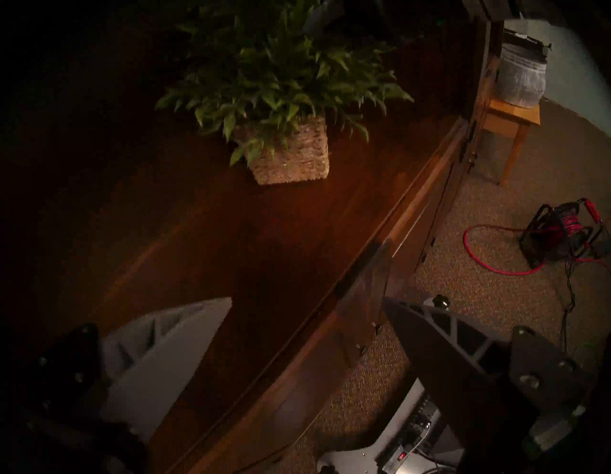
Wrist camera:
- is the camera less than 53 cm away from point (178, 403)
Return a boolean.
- true
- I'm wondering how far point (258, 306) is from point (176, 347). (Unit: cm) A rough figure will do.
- Roughly 21 cm.
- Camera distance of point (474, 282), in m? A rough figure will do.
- It's about 0.96 m away.
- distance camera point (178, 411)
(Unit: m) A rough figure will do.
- Looks like 0.22 m.
